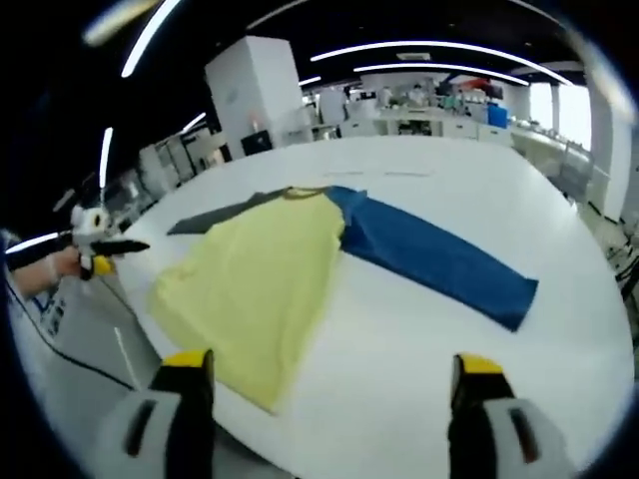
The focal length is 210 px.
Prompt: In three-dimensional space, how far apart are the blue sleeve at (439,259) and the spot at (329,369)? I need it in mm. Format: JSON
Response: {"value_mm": 187}

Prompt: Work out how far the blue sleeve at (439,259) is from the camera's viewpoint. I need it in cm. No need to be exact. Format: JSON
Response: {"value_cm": 24}

